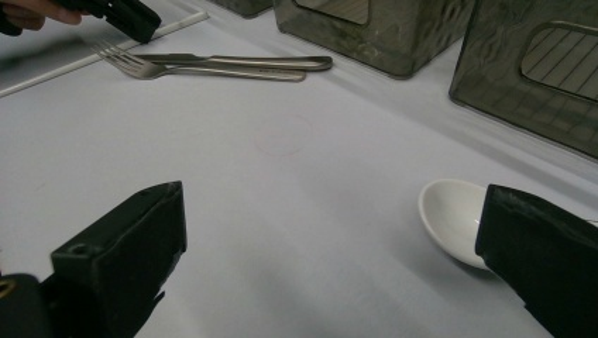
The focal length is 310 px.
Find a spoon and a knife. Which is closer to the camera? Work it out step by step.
Spoon: at (452, 197), depth ≈ 14.4 cm
Knife: at (303, 62), depth ≈ 24.6 cm
Compare the depths: 14.4 < 24.6
Answer: spoon
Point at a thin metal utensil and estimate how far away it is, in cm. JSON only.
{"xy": [136, 66], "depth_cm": 28.2}
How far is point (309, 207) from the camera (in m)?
0.163
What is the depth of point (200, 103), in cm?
23.8
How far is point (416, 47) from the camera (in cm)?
20.9
